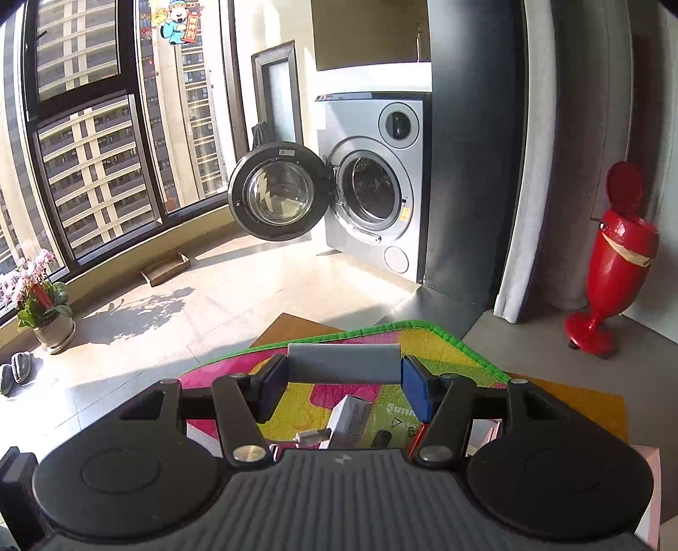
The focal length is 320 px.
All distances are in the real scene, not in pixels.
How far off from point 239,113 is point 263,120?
261 mm

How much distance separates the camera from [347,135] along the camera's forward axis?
1298 millimetres

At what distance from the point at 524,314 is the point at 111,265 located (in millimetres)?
2223

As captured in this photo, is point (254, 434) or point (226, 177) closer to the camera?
point (254, 434)

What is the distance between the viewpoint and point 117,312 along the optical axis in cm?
140.7

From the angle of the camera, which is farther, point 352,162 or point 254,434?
point 352,162

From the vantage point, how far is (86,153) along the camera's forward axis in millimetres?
1273

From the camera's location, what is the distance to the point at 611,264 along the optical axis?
763 mm

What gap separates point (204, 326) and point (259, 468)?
4.569 feet

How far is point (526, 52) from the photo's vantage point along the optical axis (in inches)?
25.49

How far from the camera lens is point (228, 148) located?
1.979m

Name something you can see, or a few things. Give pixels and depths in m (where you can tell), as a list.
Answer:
- white adapter (344, 363)
- red bin (615, 263)
- washing machine (373, 191): 1.446 m
- flower pot (47, 310)

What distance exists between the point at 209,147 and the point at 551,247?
212.3 centimetres

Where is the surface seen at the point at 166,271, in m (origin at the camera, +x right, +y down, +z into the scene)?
(-1.045, -0.087, 1.660)

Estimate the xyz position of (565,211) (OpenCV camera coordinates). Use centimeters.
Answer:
(88.1, -29.2, 99.7)

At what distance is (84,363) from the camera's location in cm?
108.9

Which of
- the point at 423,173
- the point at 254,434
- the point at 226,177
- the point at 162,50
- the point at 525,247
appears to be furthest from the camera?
the point at 226,177

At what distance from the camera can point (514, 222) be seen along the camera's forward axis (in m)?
0.981
